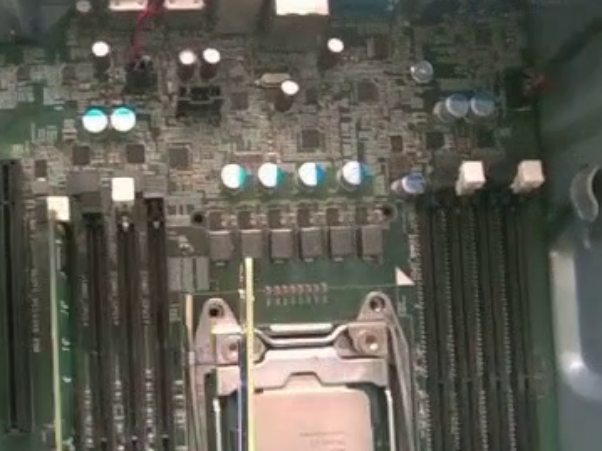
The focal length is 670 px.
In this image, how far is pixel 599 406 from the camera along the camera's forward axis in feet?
0.737

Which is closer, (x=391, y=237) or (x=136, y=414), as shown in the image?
(x=136, y=414)

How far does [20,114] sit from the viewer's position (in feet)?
0.724

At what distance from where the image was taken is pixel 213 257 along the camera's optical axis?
0.723 feet

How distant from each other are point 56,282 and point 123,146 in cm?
5.2

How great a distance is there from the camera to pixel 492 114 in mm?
247

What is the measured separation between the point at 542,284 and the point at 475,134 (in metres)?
0.058

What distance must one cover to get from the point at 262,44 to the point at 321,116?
32 millimetres

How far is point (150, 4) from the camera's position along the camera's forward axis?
0.721 ft

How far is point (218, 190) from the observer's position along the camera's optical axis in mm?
230

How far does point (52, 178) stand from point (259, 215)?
7.1 centimetres

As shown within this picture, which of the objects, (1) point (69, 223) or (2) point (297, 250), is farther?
(2) point (297, 250)

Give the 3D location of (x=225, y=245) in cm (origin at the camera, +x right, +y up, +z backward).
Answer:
(-2.5, -0.7, -22.1)

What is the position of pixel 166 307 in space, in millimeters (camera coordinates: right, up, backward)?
(-45, -27, -217)

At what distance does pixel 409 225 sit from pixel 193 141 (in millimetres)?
81

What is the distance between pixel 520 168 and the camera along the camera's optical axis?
0.767 ft

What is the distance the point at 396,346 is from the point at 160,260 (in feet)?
0.280

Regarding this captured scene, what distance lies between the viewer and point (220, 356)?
0.217 m

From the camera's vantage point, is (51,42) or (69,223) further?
(51,42)

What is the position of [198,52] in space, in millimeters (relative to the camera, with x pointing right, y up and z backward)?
(-35, 58, -229)

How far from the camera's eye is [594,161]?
22.9 cm
